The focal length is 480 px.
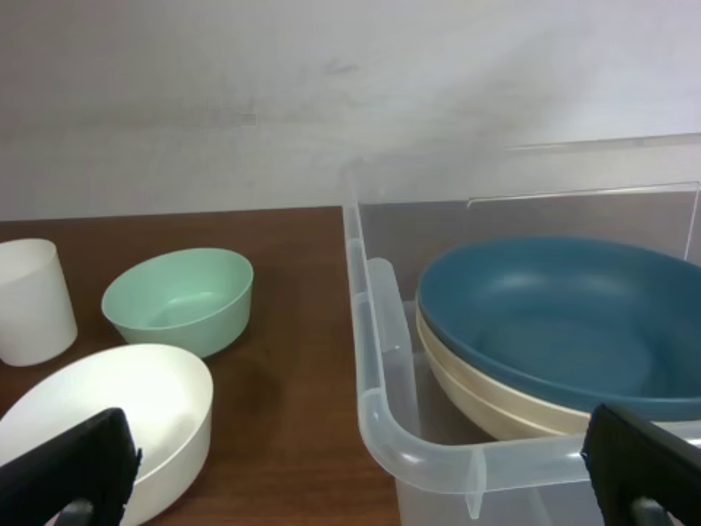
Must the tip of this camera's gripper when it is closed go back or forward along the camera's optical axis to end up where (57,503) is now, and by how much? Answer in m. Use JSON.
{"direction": "back", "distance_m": 0.022}

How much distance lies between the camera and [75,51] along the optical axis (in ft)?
1.836

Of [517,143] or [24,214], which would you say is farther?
[24,214]

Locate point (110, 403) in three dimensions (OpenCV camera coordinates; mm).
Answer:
(-158, 93, 315)

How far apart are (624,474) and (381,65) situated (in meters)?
0.539

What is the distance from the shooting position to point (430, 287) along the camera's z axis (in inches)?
12.47

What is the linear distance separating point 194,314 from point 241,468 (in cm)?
17.7

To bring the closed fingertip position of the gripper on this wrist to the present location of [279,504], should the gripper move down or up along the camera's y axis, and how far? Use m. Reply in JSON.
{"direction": "down", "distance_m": 0.102}

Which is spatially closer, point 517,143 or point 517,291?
point 517,291

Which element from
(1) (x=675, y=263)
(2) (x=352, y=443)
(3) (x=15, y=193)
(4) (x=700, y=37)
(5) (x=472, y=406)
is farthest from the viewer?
(3) (x=15, y=193)

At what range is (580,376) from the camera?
0.298 metres

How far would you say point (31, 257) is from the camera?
0.388m

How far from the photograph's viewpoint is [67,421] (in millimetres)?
296

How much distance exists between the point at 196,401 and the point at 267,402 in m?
0.052

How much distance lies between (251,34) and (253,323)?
0.337 m

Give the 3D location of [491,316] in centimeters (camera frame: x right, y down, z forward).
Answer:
(10.4, 3.9, 34.6)

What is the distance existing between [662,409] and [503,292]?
0.163 m

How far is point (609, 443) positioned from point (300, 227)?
1.674ft

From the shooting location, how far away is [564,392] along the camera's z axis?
0.690 ft

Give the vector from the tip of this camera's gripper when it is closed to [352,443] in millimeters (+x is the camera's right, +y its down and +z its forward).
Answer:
(-1, 80, 203)

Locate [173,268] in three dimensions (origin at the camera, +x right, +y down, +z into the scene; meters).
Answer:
(-0.160, 0.005, 0.434)

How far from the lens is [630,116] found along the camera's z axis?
1.842ft

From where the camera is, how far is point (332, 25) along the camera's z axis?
532 mm

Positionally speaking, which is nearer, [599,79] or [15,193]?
[599,79]

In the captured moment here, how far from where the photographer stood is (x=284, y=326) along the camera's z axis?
410 millimetres

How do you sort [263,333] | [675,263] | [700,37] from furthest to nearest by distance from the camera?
1. [700,37]
2. [263,333]
3. [675,263]

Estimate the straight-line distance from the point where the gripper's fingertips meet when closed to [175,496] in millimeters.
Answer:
213
